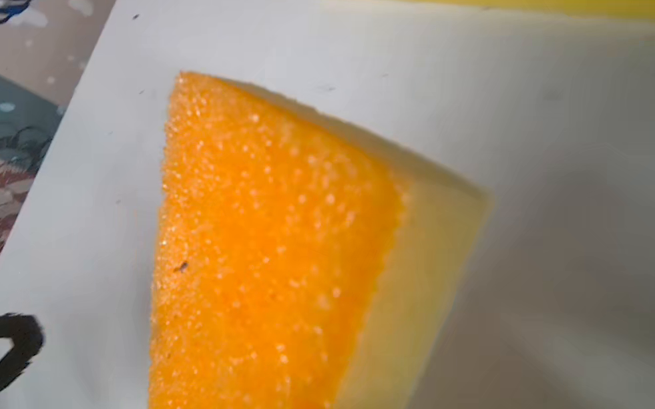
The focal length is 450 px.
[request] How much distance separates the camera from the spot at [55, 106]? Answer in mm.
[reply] The camera is 526 millimetres from the spot at [55, 106].
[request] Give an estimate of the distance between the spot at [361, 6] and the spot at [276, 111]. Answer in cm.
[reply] Best guess: 18.6 centimetres.
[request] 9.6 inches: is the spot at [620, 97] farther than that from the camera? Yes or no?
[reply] no
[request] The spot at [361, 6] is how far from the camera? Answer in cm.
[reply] About 24.6 centimetres.
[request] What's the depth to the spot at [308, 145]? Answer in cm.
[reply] It's 7.1 centimetres away.
